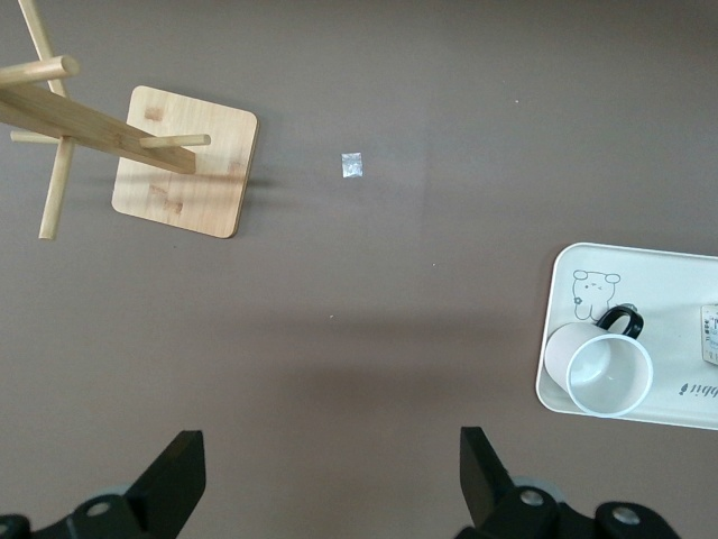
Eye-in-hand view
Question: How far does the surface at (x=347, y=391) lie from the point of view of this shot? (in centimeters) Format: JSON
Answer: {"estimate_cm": 57.0}

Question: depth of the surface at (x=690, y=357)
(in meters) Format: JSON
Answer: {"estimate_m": 0.552}

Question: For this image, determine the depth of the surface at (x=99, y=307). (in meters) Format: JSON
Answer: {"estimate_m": 0.571}

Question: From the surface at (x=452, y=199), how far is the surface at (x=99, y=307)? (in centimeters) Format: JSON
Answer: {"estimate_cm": 48.1}

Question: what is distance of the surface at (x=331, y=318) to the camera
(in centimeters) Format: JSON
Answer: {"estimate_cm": 56.2}

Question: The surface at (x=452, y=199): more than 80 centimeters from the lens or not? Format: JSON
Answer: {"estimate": false}

